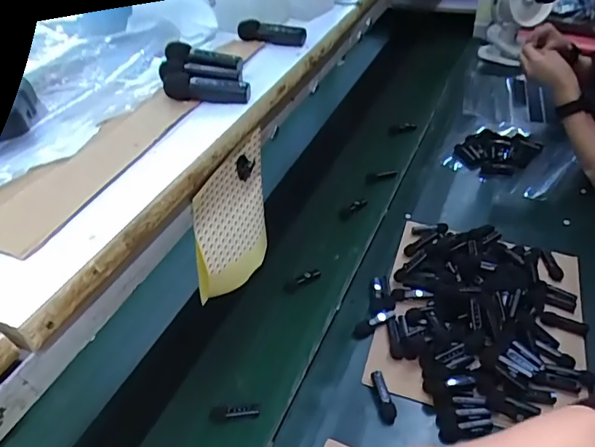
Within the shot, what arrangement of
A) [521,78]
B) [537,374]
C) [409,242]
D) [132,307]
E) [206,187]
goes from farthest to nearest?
[521,78]
[409,242]
[132,307]
[537,374]
[206,187]

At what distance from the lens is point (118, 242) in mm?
264

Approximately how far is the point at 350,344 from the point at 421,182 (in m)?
0.446

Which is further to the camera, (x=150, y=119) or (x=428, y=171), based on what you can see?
(x=428, y=171)

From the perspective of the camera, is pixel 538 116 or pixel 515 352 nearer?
pixel 515 352

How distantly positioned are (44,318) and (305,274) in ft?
2.014

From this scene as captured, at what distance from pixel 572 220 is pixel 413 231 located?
0.959ft

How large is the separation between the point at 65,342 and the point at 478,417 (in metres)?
0.545

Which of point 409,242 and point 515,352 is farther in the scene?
point 409,242

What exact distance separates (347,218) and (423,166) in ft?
0.803

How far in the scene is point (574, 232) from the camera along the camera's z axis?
885 millimetres

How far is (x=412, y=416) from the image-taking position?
0.650 m

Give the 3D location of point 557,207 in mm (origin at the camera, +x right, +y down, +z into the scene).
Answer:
(474, -30, 891)

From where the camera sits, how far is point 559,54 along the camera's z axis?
0.946m

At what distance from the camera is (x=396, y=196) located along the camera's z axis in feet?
3.095

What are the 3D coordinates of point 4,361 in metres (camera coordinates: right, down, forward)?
(-0.128, 0.060, 0.213)

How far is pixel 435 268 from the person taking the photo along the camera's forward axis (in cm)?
80.1

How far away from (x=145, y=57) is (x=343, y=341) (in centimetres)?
48.0

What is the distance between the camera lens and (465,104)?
112.3 cm

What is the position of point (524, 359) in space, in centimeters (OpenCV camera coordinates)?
(30.7, 18.3, 65.9)

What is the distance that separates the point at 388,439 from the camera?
24.94 inches

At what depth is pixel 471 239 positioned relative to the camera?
83.6 centimetres

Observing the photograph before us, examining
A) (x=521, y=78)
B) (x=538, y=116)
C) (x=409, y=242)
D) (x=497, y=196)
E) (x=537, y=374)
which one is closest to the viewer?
(x=537, y=374)
